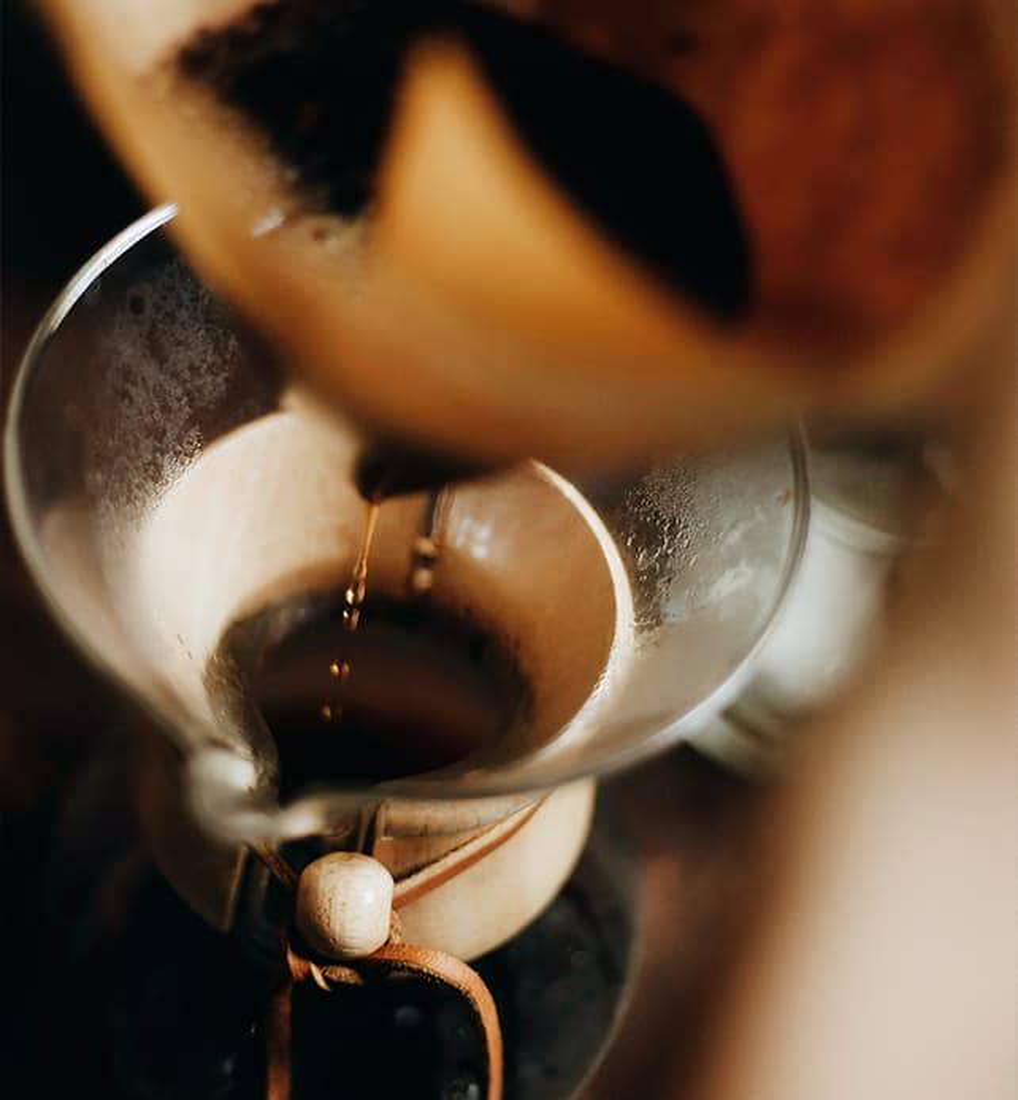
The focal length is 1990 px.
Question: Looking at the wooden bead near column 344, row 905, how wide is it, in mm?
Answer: 19 millimeters.

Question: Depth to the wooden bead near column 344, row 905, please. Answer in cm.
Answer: 35 centimeters.

